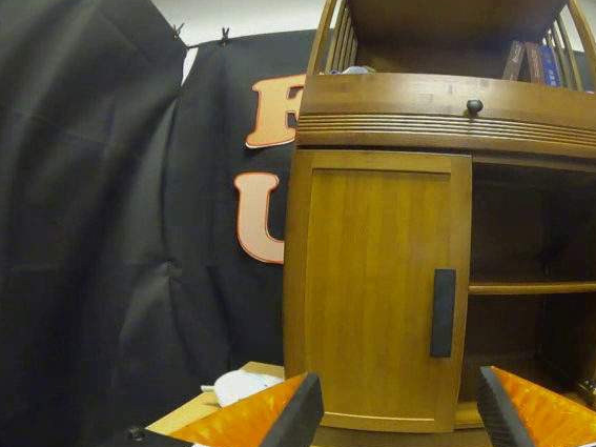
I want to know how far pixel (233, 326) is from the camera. 111.2 cm
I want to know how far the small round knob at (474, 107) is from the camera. 43.0 cm
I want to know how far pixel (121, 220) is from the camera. 99.5 cm
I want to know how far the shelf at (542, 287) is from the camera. 39.9 cm
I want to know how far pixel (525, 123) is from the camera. 42.0 cm
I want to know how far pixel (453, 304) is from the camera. 42.4 cm
